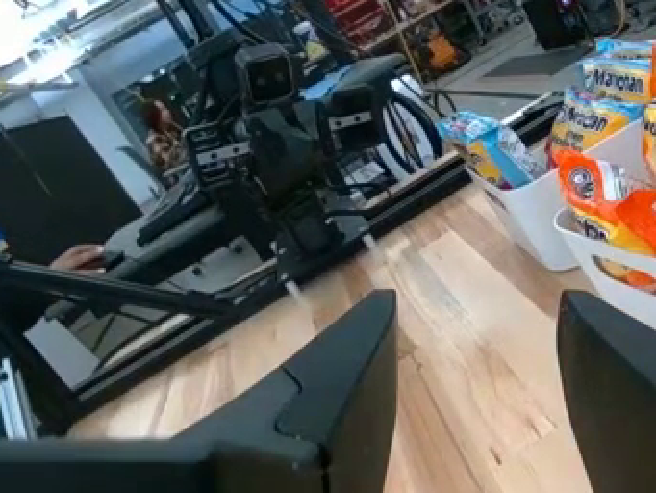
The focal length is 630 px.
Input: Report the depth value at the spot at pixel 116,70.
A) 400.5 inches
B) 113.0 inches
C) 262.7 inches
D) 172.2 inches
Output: D
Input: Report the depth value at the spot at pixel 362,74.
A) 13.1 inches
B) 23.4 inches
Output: B
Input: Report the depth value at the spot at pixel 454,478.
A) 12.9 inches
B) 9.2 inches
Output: A
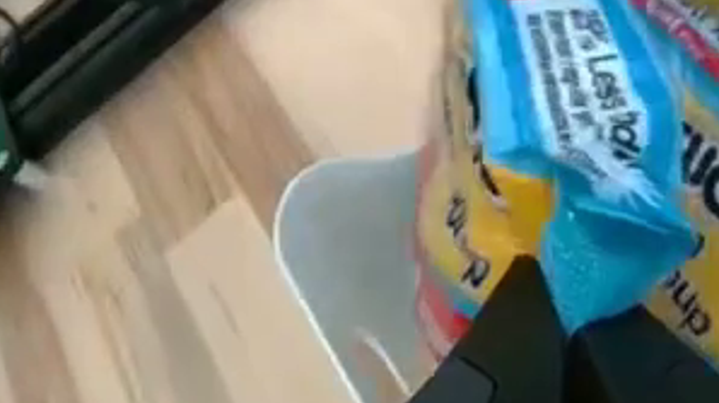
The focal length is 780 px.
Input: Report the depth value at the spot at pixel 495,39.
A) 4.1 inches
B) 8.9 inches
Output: A
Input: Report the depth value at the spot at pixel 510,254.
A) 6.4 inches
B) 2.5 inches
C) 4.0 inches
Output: C
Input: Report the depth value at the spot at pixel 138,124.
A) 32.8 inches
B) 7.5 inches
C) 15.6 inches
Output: C
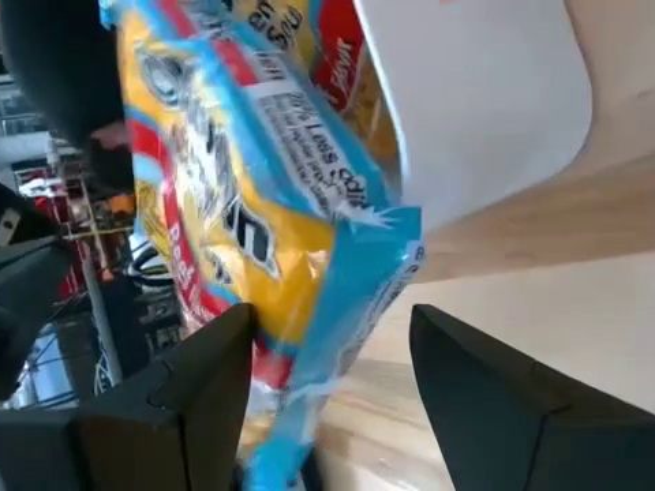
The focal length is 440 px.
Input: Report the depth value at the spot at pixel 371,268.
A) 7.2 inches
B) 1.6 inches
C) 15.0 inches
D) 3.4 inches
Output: D
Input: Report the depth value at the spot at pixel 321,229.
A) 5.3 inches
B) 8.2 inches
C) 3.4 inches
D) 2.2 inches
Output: C
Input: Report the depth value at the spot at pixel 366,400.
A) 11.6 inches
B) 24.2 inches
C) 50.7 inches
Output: A
